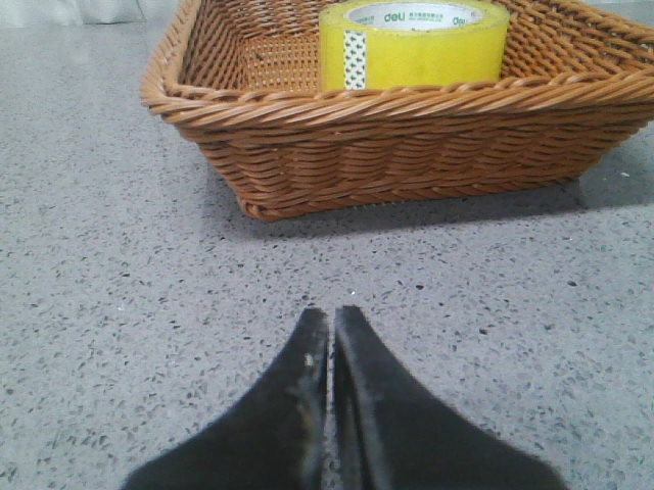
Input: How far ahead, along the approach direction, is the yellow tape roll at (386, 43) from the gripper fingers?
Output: Approx. 18.0 cm.
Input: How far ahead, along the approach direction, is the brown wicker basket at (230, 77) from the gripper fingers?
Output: Approx. 25.0 cm.
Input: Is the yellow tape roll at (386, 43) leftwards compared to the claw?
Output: No
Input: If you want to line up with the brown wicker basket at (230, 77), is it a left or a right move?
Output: My answer: left.
